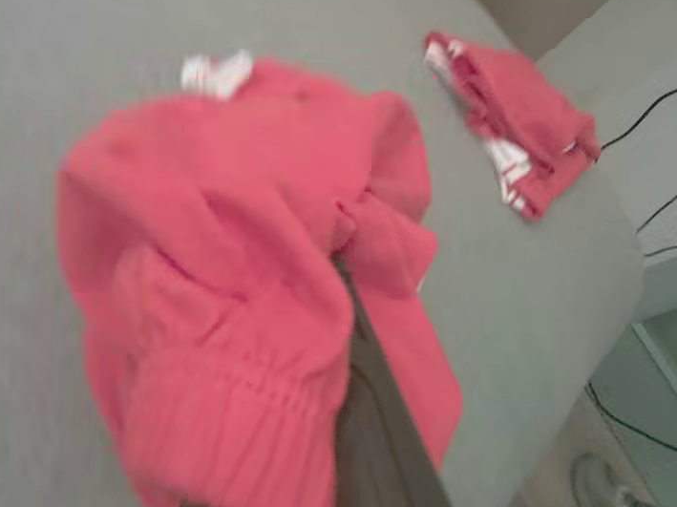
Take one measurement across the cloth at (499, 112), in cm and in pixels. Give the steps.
Real size ≈ 21.1 cm
Edges: (426, 41), (572, 182)
Apparent size = √((572 − 426)² + (182 − 41)²) = 203 px
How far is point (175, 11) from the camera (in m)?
0.336
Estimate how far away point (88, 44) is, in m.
0.285
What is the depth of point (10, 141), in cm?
23.1
